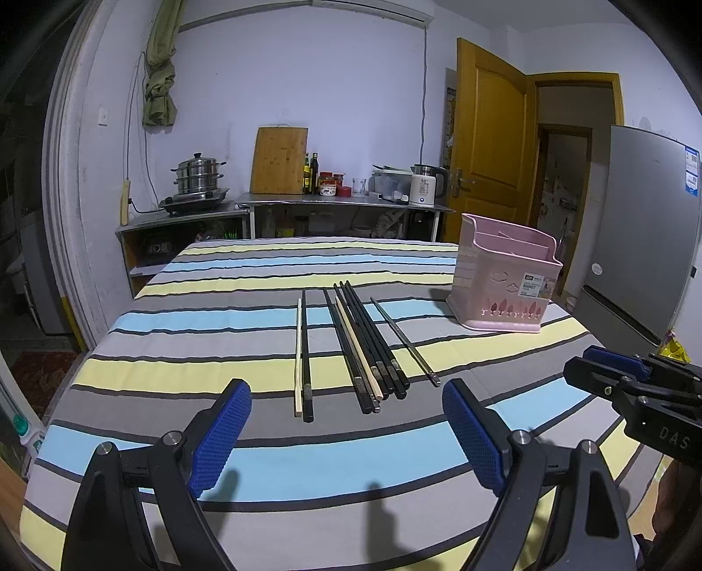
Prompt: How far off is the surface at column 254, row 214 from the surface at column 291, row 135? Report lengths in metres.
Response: 0.62m

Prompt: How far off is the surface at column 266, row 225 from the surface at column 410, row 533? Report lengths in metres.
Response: 1.58m

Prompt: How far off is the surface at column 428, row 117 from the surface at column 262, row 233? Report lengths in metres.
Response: 1.42m

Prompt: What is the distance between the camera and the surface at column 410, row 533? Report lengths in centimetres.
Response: 12cm

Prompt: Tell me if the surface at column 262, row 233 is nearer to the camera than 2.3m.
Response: yes

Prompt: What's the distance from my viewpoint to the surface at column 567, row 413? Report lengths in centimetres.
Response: 19cm

